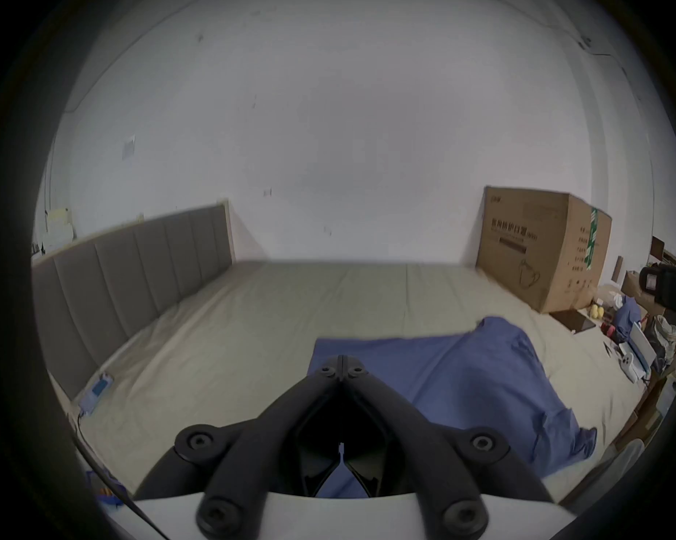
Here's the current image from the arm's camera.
Depth-wise, point (191, 177) or point (280, 295): which comes first? point (280, 295)
Tell me the distance from the viewpoint to point (260, 112). Report lengths in millimetres. No need to be exact. about 889 millimeters
How far is point (191, 177) located from point (260, 112), in millimetres? No need to be exact. about 602 millimeters
distance from camera to point (478, 335), in millimetres? No need to be exact. about 481 millimeters
Say the depth of point (399, 263). Report lengths in millimetres. No need to be exact. about 1116 millimeters
Which is nearer in depth, point (342, 342) or point (426, 129)? point (342, 342)
